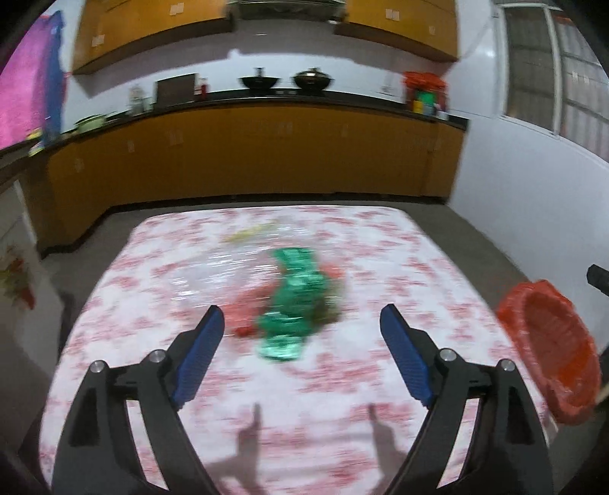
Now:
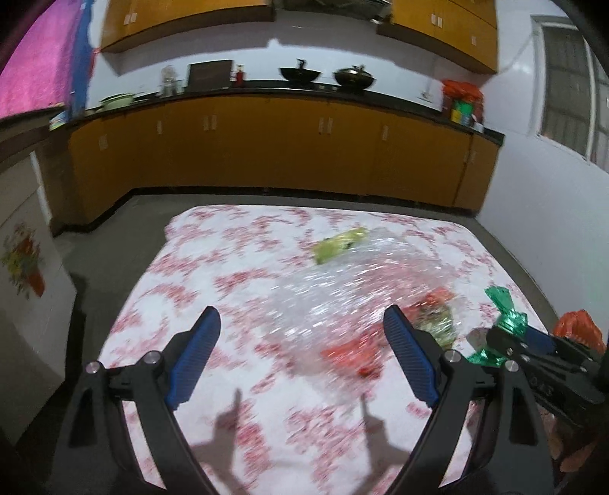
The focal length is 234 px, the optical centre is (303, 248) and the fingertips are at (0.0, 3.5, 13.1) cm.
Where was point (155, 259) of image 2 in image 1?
[113, 261]
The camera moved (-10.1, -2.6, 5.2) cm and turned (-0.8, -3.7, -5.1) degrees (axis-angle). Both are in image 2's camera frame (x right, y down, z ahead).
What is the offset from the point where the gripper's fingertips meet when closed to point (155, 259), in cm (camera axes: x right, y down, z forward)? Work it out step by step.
Match in image 1: (113, 261)
Lens distortion: too large to triangulate
Estimated depth: about 26.1 cm
Right of the camera: about -19.2 cm
Down from the camera: about 1.4 cm
From the fingertips = (right, down, depth) - fingertips = (-19.2, 1.4, 26.1) - (0.0, 3.5, 13.1) = (-19.2, -2.1, 13.0) cm
If I closed now, would that point be between the fingertips? no
